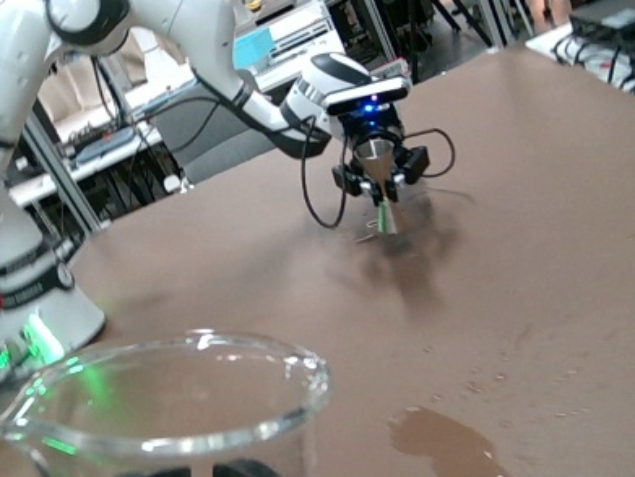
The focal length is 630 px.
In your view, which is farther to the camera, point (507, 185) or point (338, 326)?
point (507, 185)

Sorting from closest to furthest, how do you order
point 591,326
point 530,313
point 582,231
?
point 591,326, point 530,313, point 582,231

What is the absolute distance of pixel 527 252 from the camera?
768 millimetres

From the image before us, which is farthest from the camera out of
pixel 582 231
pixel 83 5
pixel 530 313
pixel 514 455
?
pixel 83 5

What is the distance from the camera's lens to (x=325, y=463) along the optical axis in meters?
0.600

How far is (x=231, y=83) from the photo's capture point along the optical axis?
3.292 feet

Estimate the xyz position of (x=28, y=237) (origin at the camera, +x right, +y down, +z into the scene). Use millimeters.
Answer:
(-465, -1, 967)

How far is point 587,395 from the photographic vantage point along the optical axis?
0.555 meters

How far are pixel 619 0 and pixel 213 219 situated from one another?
3.071 ft

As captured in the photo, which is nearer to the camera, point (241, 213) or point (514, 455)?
point (514, 455)

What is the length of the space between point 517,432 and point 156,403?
47.7cm

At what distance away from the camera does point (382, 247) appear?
92.4cm

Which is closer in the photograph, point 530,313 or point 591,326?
point 591,326

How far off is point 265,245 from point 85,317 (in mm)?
335

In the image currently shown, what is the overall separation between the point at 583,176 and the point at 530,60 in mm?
580

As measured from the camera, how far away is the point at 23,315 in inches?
38.92

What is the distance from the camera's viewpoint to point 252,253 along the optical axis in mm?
1095

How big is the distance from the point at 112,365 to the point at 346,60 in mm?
886

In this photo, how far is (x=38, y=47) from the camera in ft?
3.025

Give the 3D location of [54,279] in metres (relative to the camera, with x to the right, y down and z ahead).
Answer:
(-0.438, 0.069, 1.007)

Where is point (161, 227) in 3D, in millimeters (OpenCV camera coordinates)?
(-369, -25, 1453)

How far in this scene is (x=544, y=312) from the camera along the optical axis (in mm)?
664

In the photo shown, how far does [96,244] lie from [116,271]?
0.297 meters
